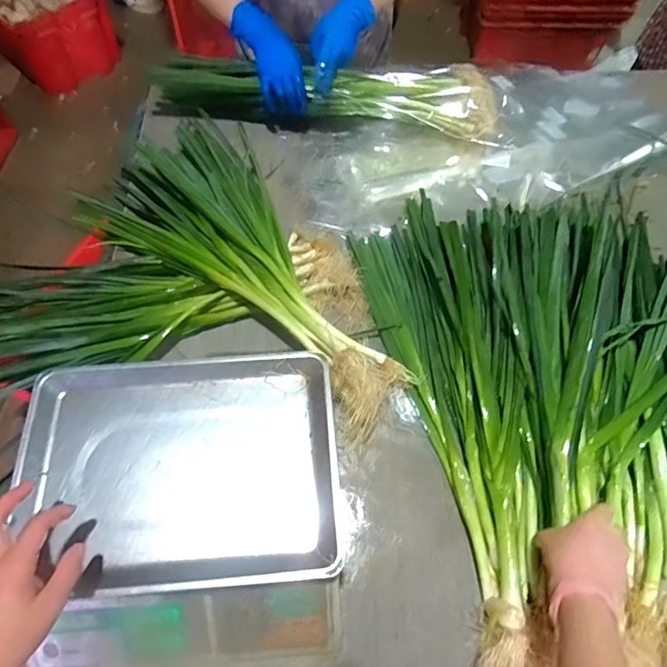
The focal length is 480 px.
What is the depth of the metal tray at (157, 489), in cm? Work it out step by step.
Edges: (12, 474), (338, 474)
Real span ≈ 35.5 cm
Apparent span = 338 - 12 = 326 px
Depth = focal length * real span / apparent span = 480 * 35.5 / 326 = 52.3 cm
